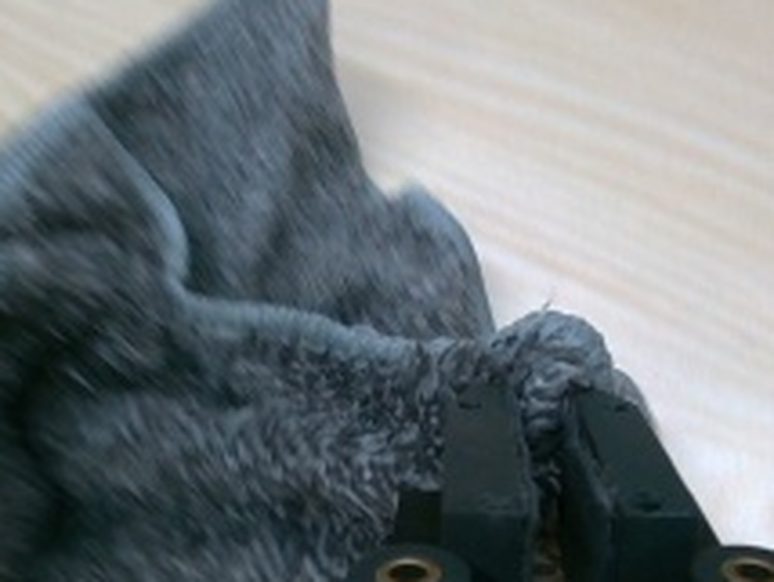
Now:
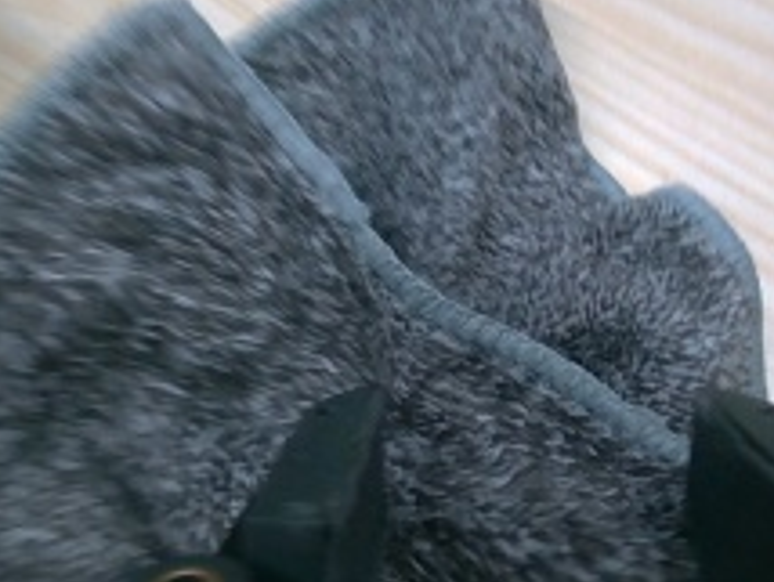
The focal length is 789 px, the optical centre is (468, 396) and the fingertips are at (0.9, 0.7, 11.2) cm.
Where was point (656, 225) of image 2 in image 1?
[397, 219]
